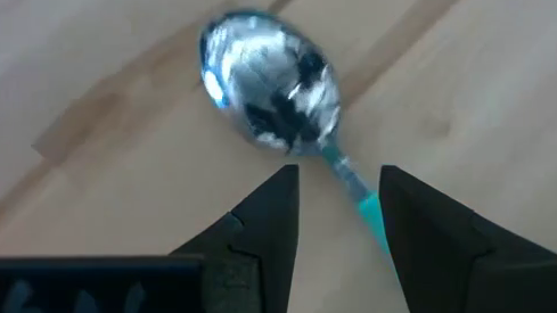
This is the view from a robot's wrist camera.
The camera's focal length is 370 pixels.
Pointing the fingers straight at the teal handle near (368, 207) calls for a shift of 1 inch to the right and 1 inch down.
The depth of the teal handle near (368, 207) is 6 inches.
